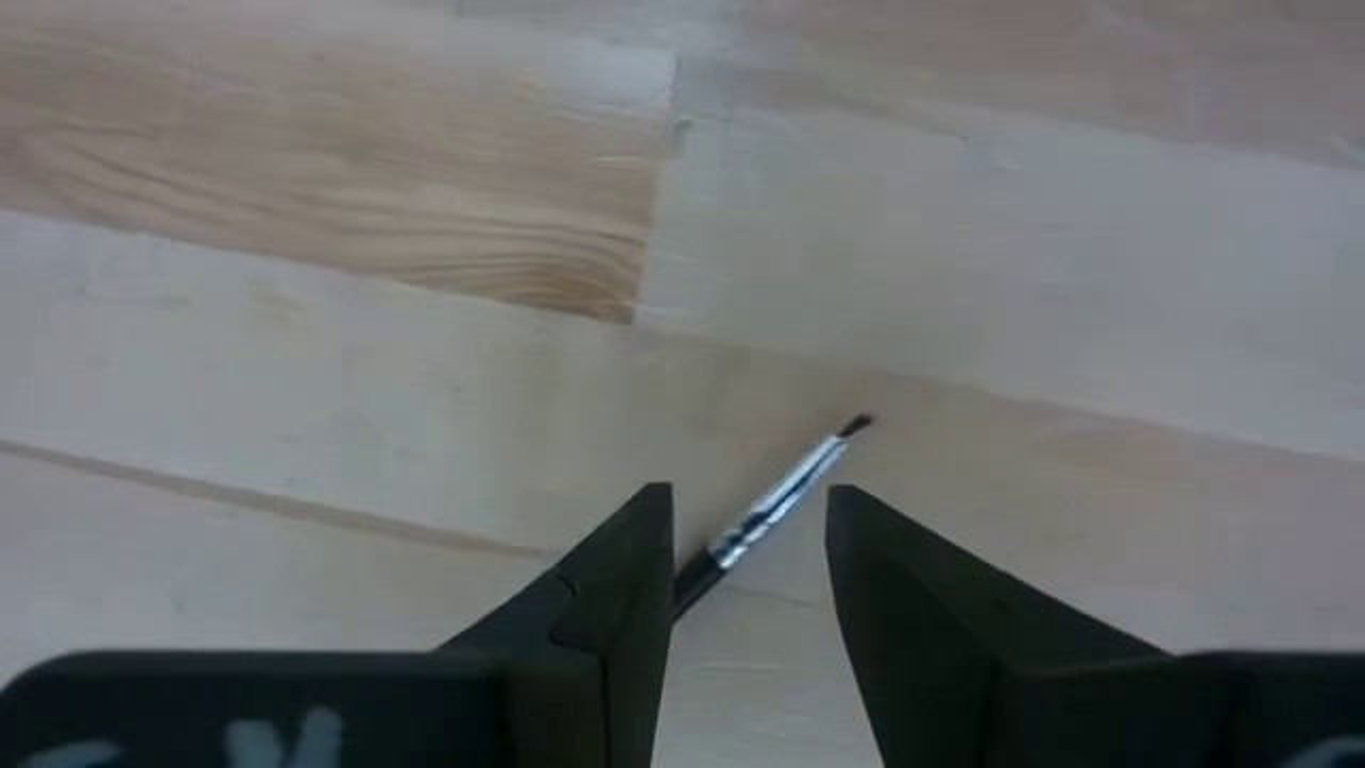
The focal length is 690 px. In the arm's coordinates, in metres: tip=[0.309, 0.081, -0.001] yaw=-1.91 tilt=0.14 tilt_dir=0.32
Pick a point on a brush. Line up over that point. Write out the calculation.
Brush: pixel (773, 513)
Going straight down, the gripper lands at: (751, 476)
Gap right in the image ≈ 0.004 m
Gap up in the image ≈ -0.006 m
Image right, in the arm's axes = (cos(yaw), sin(yaw)) = (cos(-1.91), sin(-1.91)) = (-0.333, -0.943)
Image up, in the arm's axes = (-sin(yaw), cos(yaw)) = (0.943, -0.333)
Move = gap right · image right + gap up · image up = 0.004 · (-0.333, -0.943) + (-0.006) · (0.943, -0.333) = (-0.007, -0.002) m
New position = tip + move = (0.309, 0.081) + (-0.007, -0.002) = (0.302, 0.079) m
Distance to move = √((-0.007)² + (-0.002)²) = 0.007 m
Lined up before the move (within 0.02 m)? 0.007 < 0.02, so yes
